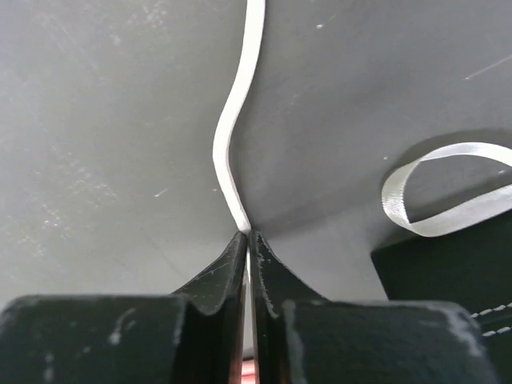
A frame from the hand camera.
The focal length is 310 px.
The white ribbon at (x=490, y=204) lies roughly 11.0 cm from the fingertips.
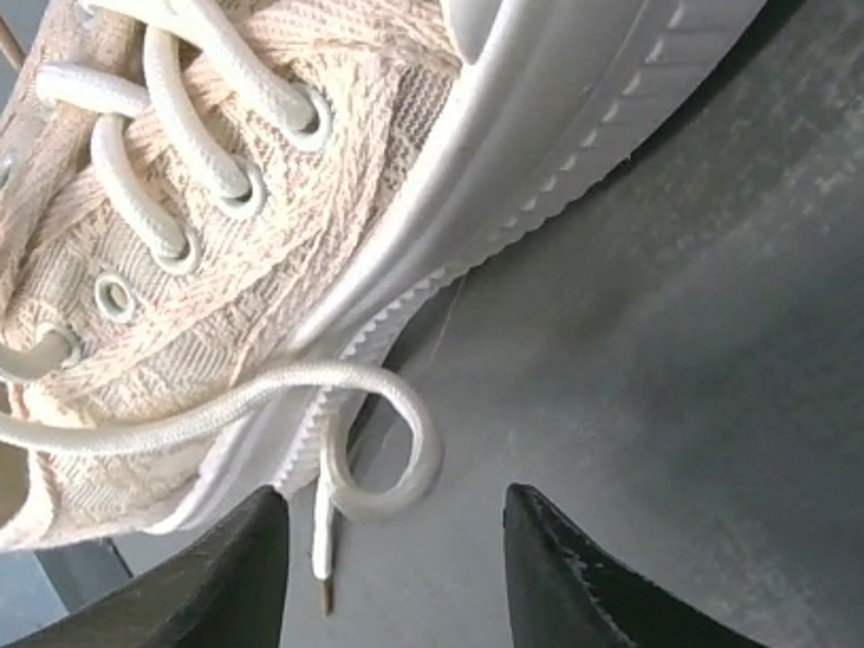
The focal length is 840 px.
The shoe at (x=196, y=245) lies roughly 5.6 cm from the fingertips.
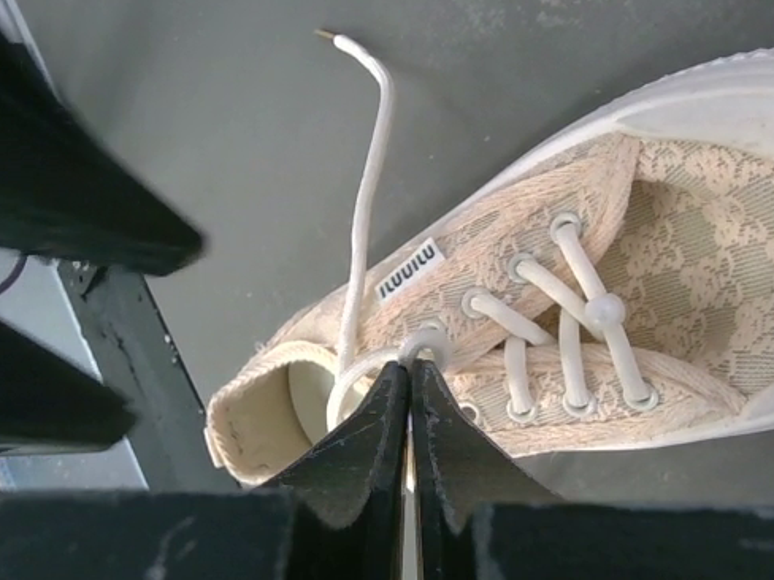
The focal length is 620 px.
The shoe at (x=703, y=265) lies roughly 7.9 cm from the fingertips.
